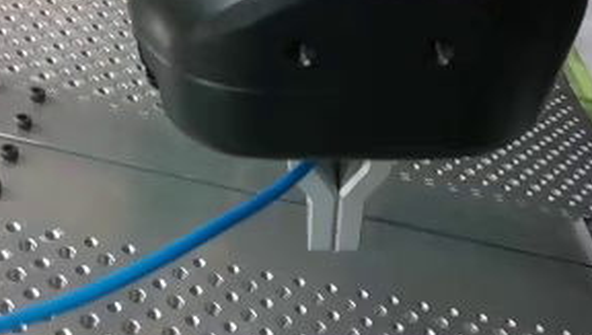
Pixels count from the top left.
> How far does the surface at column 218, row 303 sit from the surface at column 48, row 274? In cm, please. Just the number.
8.9
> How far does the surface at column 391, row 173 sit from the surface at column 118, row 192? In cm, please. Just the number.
20.6
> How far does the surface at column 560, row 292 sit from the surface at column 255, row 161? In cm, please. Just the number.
22.9
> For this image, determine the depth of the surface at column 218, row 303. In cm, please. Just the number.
33.5
